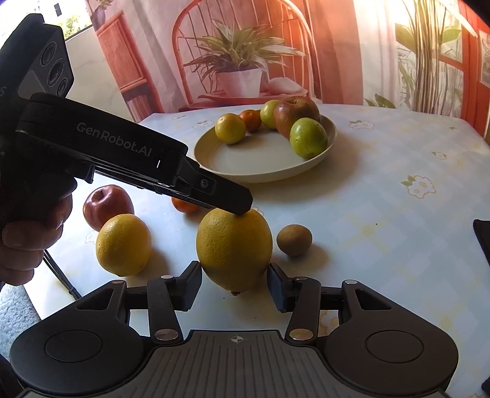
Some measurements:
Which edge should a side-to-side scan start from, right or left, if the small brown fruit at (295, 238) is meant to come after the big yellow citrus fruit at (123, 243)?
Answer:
left
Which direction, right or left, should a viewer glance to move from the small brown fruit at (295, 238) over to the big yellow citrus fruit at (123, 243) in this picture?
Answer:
left
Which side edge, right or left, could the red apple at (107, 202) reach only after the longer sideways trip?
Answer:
right
